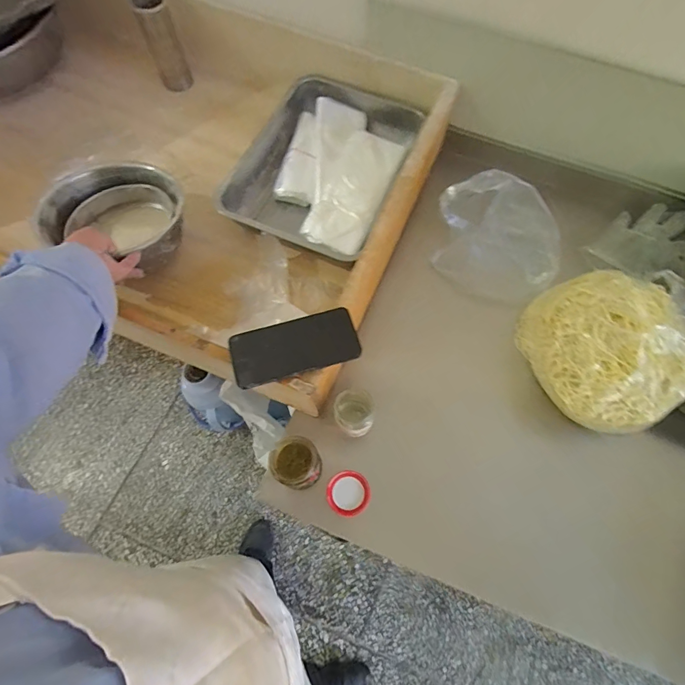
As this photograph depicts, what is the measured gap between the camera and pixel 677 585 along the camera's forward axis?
578mm

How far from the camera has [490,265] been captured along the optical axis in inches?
29.00

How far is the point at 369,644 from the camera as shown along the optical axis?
1131mm

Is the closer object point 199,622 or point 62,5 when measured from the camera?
point 199,622

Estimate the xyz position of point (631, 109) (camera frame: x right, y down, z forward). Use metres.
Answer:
(0.515, -0.414, 0.695)

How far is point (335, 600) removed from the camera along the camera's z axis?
118.0 centimetres

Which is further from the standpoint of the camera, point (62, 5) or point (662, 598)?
point (62, 5)

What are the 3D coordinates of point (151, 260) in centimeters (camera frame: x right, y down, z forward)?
(-30.8, -13.2, 66.5)

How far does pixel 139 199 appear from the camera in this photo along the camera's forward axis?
730mm

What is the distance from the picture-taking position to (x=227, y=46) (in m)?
0.81

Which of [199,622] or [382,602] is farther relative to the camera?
[382,602]

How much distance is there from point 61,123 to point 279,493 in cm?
84.5

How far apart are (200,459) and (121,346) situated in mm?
509

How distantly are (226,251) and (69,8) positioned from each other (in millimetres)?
491

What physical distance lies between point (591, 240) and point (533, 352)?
0.31 m

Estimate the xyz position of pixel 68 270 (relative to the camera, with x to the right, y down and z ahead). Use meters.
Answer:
(-0.306, -0.080, 0.464)

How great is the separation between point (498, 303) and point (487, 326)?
46 millimetres

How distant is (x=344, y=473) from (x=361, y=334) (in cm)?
29.2

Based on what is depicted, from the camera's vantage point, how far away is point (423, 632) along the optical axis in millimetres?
1145

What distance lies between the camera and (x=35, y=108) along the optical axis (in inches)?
31.51

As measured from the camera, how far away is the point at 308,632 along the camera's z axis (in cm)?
113.9

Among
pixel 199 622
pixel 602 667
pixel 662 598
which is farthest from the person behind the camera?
pixel 602 667

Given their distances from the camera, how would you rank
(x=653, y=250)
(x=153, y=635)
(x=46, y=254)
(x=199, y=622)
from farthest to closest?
1. (x=653, y=250)
2. (x=46, y=254)
3. (x=199, y=622)
4. (x=153, y=635)
